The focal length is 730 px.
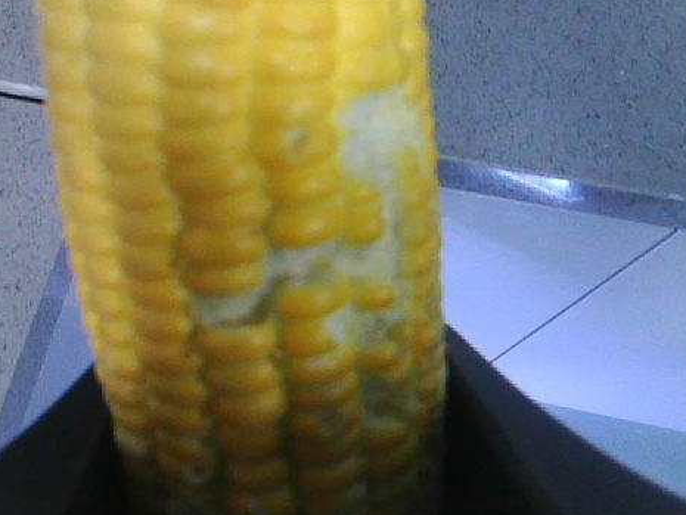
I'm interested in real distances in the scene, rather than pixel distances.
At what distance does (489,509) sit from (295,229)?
39mm

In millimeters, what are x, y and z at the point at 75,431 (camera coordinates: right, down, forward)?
(-31, 20, 85)

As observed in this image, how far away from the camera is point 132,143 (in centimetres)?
7.3

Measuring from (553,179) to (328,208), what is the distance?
40.9 cm

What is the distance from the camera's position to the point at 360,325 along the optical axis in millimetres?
84

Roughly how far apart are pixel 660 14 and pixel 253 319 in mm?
513

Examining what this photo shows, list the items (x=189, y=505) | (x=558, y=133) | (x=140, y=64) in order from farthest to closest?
(x=558, y=133)
(x=189, y=505)
(x=140, y=64)

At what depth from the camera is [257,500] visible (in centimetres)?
8.9

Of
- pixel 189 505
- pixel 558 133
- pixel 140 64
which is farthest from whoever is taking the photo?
pixel 558 133

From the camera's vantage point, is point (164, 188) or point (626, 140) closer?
point (164, 188)

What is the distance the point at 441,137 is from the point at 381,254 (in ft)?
1.28

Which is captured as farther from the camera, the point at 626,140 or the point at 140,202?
the point at 626,140

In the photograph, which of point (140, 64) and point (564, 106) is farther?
point (564, 106)

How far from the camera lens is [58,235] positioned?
1.356ft

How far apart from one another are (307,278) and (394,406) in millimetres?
21

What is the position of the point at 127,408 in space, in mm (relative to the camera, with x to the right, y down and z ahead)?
(-26, 18, 87)

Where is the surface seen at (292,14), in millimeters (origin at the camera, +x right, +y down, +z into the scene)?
(-5, -24, 71)

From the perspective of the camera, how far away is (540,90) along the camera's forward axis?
1.570ft

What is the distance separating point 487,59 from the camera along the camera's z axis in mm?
484

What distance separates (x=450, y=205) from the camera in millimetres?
529

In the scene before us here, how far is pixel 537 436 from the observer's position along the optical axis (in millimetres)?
86

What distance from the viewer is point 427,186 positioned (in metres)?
0.09
